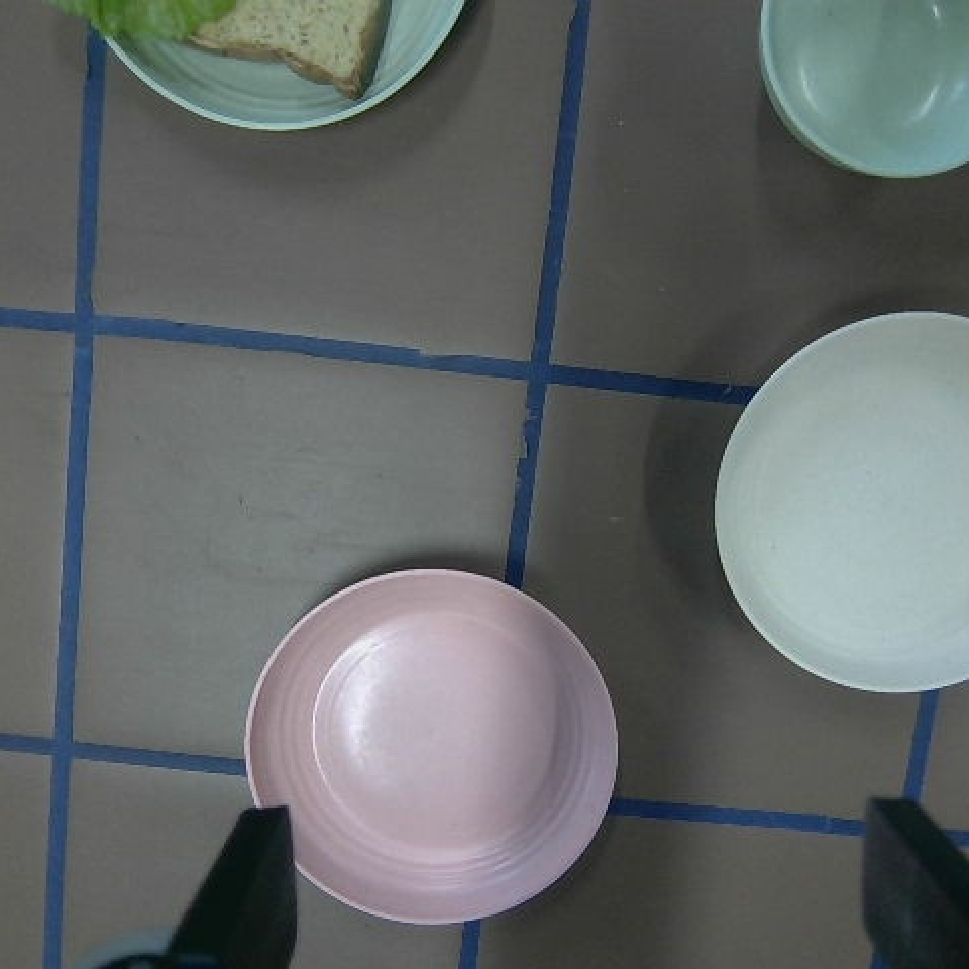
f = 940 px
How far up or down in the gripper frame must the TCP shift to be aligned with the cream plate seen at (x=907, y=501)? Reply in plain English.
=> Offset is 10 mm up.
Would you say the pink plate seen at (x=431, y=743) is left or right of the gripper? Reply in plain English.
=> Left, no doubt.
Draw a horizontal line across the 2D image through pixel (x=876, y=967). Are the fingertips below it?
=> No.
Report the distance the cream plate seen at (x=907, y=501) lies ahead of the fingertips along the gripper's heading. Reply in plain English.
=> The cream plate seen at (x=907, y=501) is 354 mm ahead.
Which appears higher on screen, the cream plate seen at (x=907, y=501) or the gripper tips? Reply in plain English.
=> In the image, the cream plate seen at (x=907, y=501) appears higher than the gripper tips.
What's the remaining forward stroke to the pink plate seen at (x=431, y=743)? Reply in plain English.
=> 360 mm in the pointing direction.
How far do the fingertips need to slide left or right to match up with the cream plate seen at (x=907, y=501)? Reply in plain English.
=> 206 mm right, roughly.
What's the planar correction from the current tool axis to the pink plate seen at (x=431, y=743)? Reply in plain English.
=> The in-plane displacement from the gripper axis to the pink plate seen at (x=431, y=743) amounts to 55 mm left and 130 mm down.
